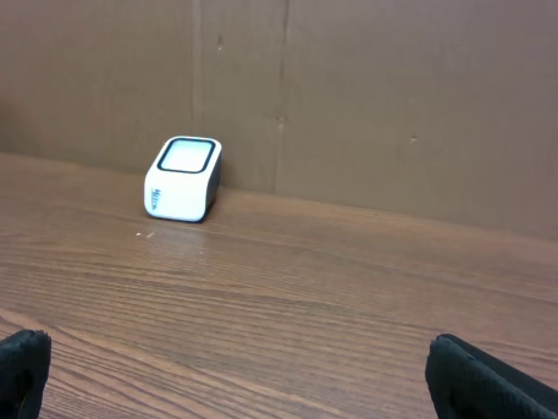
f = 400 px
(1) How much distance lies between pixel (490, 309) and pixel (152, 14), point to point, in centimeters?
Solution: roughly 60.9 cm
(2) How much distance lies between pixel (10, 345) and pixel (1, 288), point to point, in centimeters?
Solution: roughly 39.3 cm
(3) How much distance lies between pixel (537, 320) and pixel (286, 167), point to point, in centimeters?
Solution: roughly 38.0 cm
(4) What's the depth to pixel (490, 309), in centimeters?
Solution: roughly 43.3 cm
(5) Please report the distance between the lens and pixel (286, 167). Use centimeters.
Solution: roughly 64.8 cm
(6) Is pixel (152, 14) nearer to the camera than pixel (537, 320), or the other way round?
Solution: pixel (537, 320)
